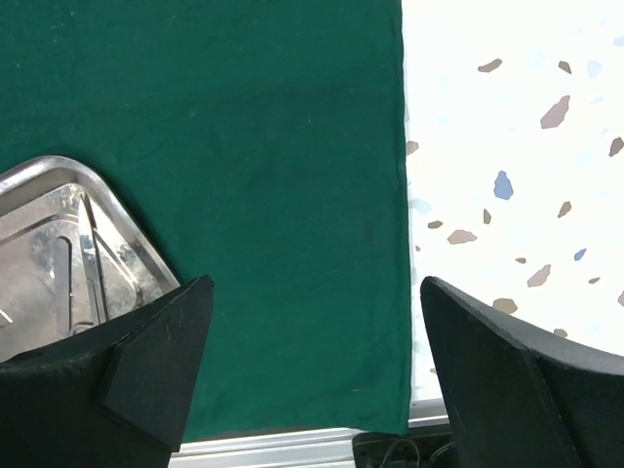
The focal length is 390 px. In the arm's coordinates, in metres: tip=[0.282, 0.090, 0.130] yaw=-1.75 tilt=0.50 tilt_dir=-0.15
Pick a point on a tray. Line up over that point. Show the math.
Tray: pixel (42, 190)
Where the gripper would land: (320, 200)
Error right in the picture ≈ -0.187 m
Error up in the picture ≈ 0.008 m
Picture right, in the arm's axes = (cos(yaw), sin(yaw)) = (cos(-1.75), sin(-1.75)) = (-0.178, -0.984)
Picture up, in the arm's axes = (-sin(yaw), cos(yaw)) = (0.984, -0.178)
Move = error right × picture right + error up × picture up = -0.187 × (-0.178, -0.984) + 0.008 × (0.984, -0.178) = (0.041, 0.183) m
Target = tip + move = (0.282, 0.090) + (0.041, 0.183) = (0.323, 0.273) m
Length of the move = √(0.041² + 0.183²) = 0.188 m
Lined up already (within 0.02 m)? 0.188 ≥ 0.02, so no
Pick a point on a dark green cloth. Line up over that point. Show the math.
Dark green cloth: pixel (241, 121)
Where the gripper would land: (320, 200)
Error right in the picture ≈ -0.050 m
Error up in the picture ≈ 0.052 m
Picture right, in the arm's axes = (cos(yaw), sin(yaw)) = (cos(-1.75), sin(-1.75)) = (-0.178, -0.984)
Picture up, in the arm's axes = (-sin(yaw), cos(yaw)) = (0.984, -0.178)
Move = error right × picture right + error up × picture up = -0.050 × (-0.178, -0.984) + 0.052 × (0.984, -0.178) = (0.060, 0.040) m
Target = tip + move = (0.282, 0.090) + (0.060, 0.040) = (0.342, 0.130) m
Length of the move = √(0.060² + 0.040²) = 0.072 m
Lined up already (within 0.02 m)? 0.072 ≥ 0.02, so no
